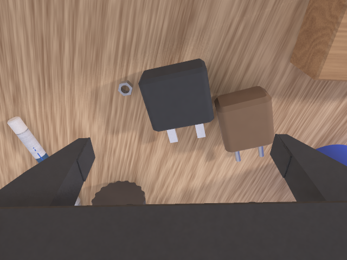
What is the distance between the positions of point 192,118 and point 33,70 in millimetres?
120

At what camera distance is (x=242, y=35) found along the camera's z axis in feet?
0.50

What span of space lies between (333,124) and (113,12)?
0.614 feet

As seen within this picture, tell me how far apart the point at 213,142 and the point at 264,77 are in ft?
0.22

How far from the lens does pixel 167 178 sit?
0.23 meters

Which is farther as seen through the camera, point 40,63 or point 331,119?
point 331,119

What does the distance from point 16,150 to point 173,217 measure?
0.21 metres

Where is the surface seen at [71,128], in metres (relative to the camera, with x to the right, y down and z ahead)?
(-0.086, -0.001, 0.195)

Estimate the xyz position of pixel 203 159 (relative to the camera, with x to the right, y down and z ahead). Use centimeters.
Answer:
(2.7, 2.7, 21.1)

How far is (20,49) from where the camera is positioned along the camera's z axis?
0.524ft

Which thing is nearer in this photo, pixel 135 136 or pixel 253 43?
pixel 253 43

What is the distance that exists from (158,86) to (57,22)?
0.08 m

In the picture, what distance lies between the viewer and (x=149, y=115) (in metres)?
0.16

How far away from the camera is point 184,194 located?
0.777 ft

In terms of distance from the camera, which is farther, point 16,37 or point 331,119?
point 331,119

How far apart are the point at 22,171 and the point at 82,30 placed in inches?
6.03

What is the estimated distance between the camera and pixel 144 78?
0.488 ft

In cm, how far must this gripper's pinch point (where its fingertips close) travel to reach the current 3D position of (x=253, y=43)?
8.9

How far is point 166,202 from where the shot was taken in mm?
244

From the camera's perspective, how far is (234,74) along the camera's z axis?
167 mm

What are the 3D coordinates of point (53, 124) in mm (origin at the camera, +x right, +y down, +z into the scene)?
(-100, -4, 193)

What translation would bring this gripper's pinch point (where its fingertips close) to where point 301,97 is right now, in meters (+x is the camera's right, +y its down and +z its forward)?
(0.093, -0.033, 0.053)

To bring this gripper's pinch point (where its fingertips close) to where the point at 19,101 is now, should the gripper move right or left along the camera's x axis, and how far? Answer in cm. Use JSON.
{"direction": "left", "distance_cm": 12.5}

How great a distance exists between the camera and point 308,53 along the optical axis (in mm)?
139
